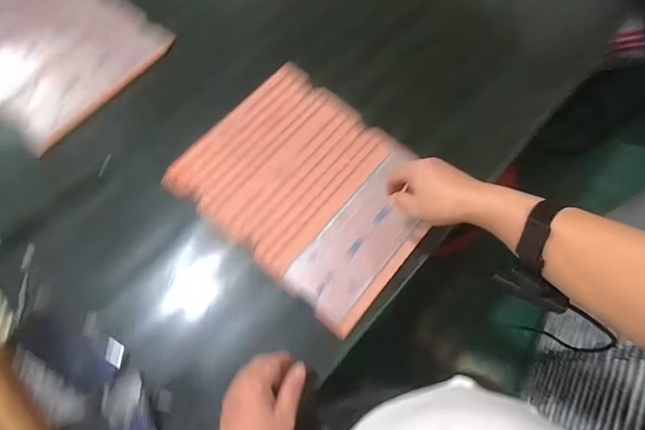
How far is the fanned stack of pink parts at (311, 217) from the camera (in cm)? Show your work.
Edge pixels: (221, 119), (396, 273)
Physical span ≈ 37.3 cm
Span in the image = √((396 - 221)² + (273 - 119)²) = 233 px
Focal length ≈ 400 px
Distance = focal length × physical span / span in the image = 400 × 37.3 / 233 = 64.0 cm
